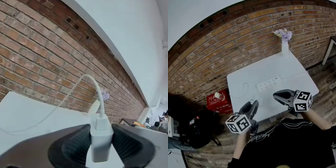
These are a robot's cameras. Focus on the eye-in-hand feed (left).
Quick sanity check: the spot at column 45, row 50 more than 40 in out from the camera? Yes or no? No.
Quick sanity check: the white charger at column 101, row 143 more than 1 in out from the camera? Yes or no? Yes.
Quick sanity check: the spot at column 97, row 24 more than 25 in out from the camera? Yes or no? No.
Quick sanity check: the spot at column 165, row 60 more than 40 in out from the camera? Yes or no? Yes.
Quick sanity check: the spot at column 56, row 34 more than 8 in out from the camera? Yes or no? Yes.
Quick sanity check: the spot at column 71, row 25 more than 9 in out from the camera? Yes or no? Yes.
